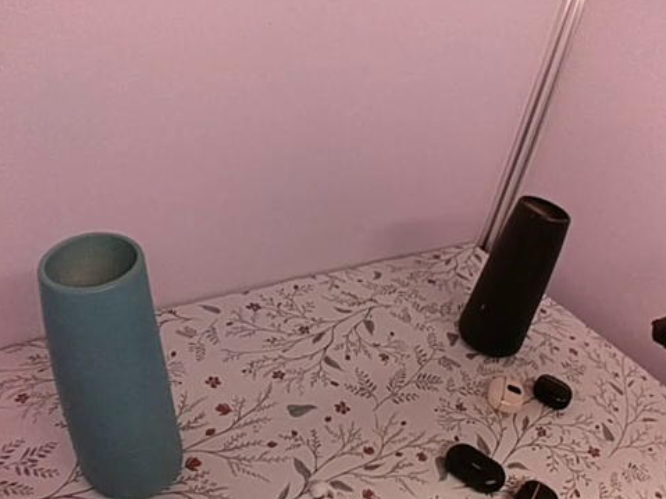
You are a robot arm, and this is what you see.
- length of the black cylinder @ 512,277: 22.4 centimetres
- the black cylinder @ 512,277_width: 8.6 centimetres
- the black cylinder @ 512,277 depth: 58.3 centimetres
